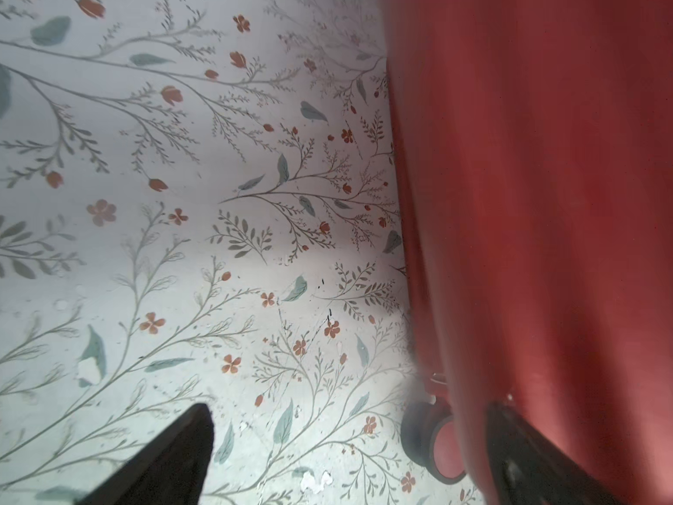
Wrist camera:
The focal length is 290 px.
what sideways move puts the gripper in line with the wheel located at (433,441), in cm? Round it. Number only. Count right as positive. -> +8
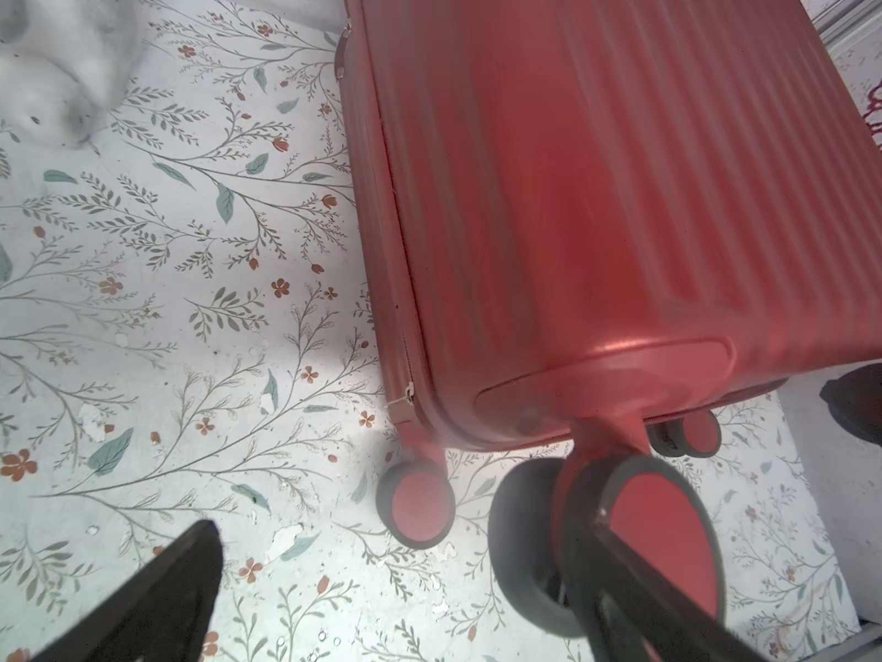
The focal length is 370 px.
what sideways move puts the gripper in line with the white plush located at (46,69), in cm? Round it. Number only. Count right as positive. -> -25
